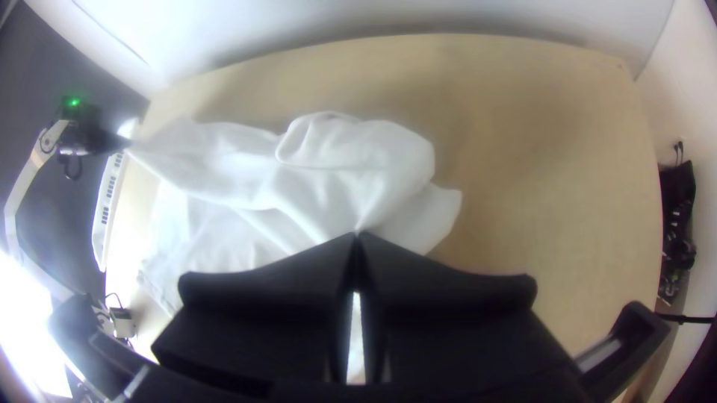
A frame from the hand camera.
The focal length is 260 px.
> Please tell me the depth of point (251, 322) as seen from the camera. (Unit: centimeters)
3.9 cm.
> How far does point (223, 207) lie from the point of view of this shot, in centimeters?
32.0 cm.
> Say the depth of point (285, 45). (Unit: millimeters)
668 mm.
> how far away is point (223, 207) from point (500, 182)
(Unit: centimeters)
34.6 cm.
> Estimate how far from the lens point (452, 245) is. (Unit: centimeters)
23.0 cm.
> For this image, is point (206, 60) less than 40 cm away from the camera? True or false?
False.
